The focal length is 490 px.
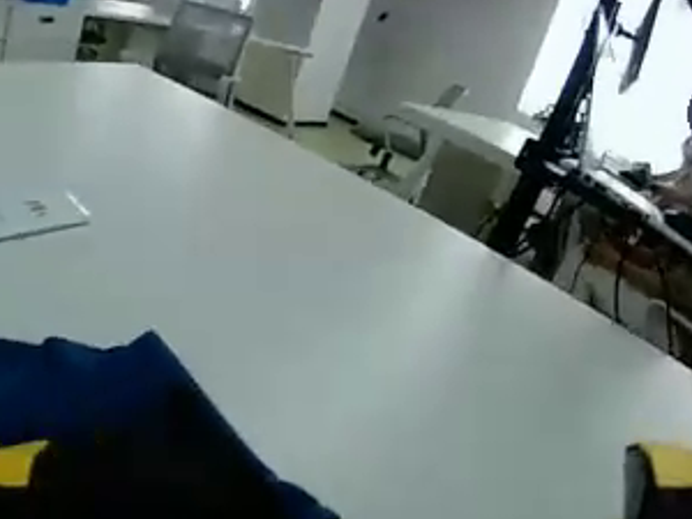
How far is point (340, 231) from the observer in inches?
20.31

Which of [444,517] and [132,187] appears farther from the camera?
[132,187]

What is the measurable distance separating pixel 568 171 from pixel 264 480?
2.049ft

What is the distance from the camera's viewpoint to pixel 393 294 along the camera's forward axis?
17.09 inches

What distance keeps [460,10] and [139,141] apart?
4761mm

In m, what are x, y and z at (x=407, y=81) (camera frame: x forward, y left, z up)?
(4.792, -0.641, 1.841)

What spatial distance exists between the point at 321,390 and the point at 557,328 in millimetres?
317

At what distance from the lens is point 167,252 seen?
1.189ft

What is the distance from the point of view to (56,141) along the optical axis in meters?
0.465

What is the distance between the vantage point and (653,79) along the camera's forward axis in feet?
11.319

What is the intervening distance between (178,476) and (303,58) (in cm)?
376.5

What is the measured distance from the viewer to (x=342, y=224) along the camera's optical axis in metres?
0.539

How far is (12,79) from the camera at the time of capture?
0.611 metres

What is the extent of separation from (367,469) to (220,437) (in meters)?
0.082

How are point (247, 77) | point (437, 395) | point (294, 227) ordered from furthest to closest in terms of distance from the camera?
point (247, 77)
point (294, 227)
point (437, 395)

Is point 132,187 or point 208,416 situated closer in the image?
point 208,416

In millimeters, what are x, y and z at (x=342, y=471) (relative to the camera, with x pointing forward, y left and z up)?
(238, 1, -111)

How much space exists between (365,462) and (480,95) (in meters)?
4.797

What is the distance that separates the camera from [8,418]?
0.580ft

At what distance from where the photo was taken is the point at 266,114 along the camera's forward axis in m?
4.066

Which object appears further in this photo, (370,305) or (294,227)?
(294,227)

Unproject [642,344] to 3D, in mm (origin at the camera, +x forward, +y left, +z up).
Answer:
(542, -386, -113)

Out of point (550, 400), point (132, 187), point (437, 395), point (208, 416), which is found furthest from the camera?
point (132, 187)
